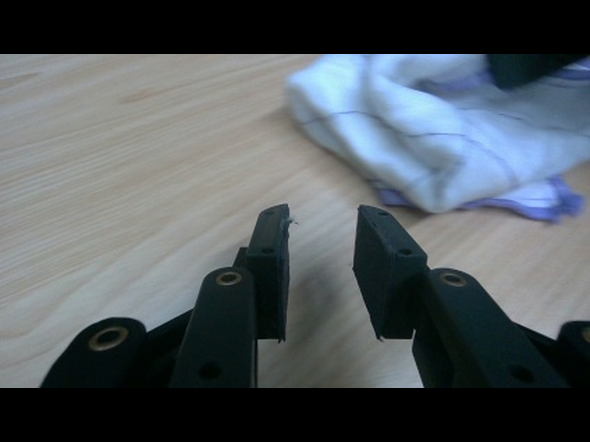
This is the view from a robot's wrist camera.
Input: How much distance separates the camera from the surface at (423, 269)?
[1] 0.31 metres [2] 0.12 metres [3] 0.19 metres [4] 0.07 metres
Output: 4
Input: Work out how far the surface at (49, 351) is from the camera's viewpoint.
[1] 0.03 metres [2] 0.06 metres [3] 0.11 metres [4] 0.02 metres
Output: 3
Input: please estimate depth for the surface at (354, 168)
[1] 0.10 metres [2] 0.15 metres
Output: 2
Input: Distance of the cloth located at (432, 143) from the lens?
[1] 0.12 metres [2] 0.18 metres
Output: 1
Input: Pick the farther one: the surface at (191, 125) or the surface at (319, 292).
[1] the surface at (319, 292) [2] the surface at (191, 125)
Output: 2
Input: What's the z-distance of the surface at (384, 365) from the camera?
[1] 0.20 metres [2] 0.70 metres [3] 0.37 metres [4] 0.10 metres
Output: 4
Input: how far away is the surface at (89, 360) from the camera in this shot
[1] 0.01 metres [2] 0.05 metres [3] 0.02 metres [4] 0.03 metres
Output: 2
